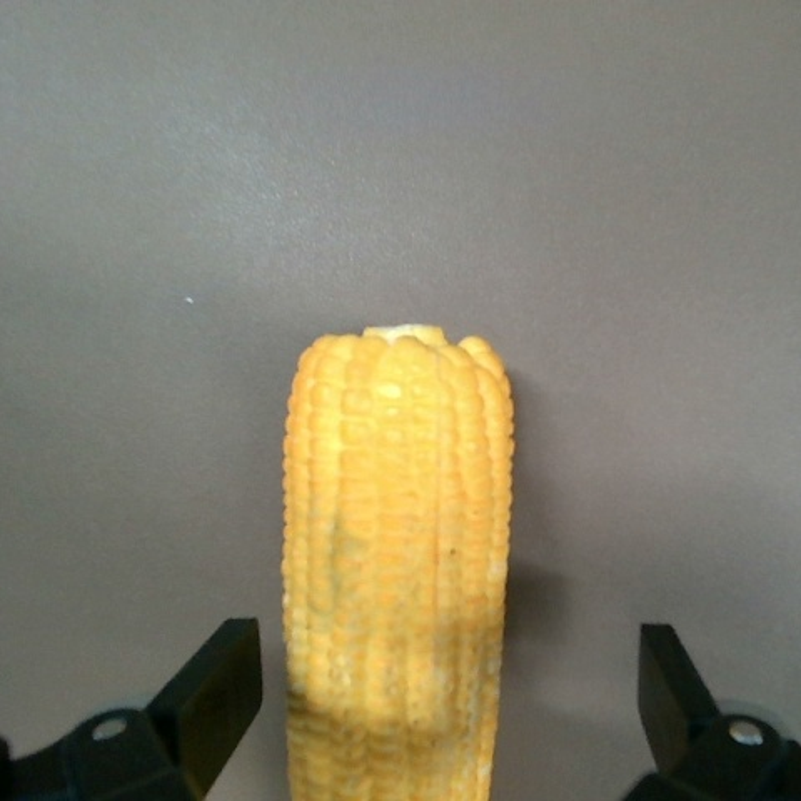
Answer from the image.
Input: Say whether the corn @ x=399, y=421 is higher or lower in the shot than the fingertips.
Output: higher
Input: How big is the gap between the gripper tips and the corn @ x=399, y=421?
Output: 6.5 cm
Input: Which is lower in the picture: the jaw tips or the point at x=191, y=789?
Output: the point at x=191, y=789
